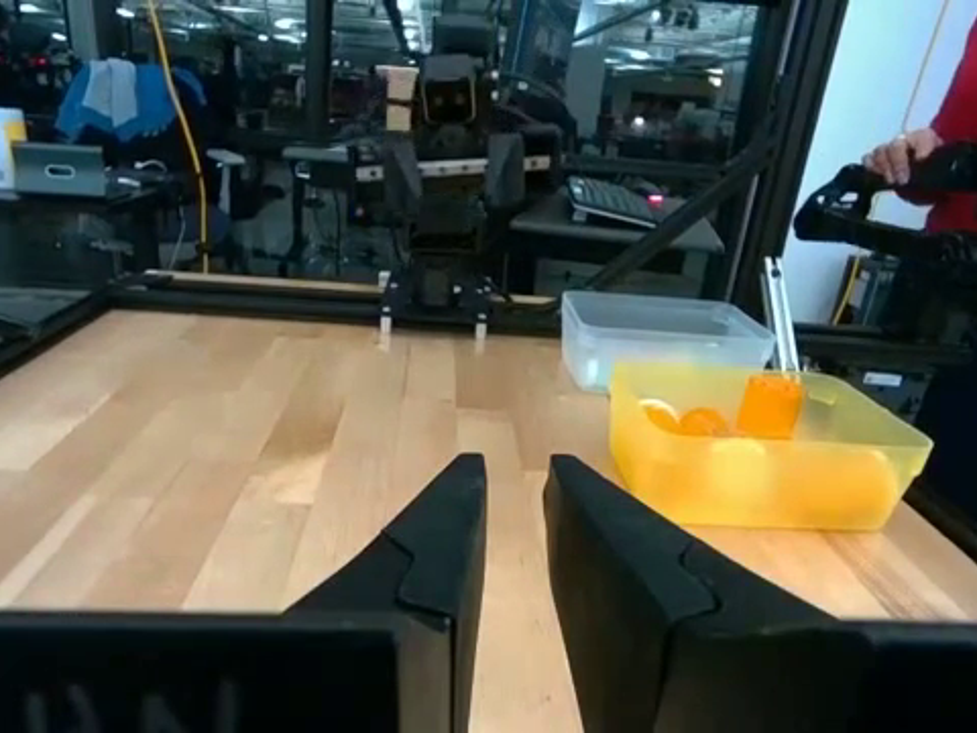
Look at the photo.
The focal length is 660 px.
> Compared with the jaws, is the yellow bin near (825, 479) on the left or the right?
Right!
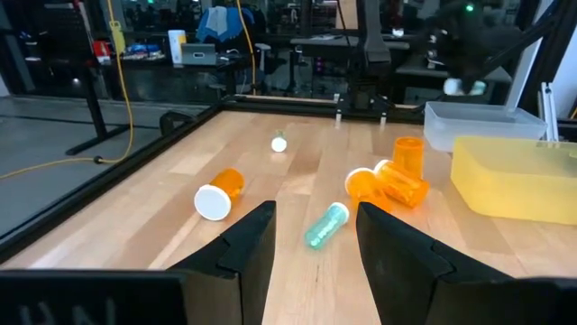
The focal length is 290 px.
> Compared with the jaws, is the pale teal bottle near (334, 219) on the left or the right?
Right!
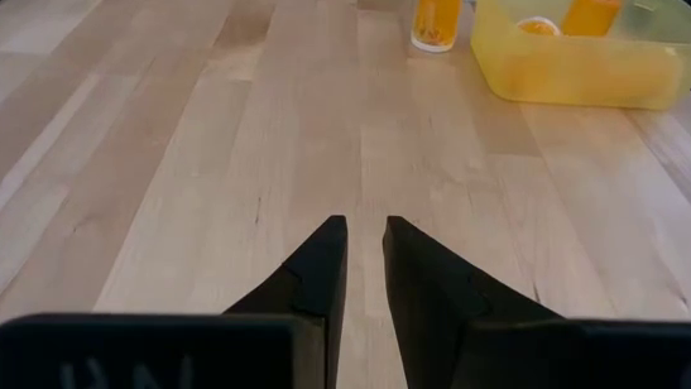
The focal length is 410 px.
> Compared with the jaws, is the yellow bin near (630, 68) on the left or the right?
Right!
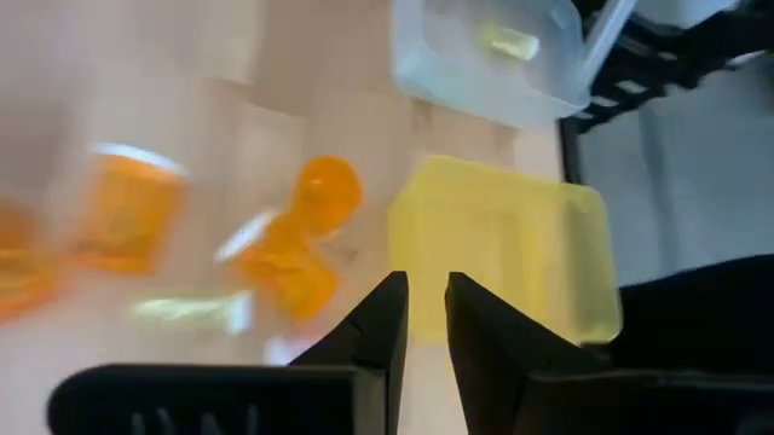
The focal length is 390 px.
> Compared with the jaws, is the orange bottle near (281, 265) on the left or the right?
Left!
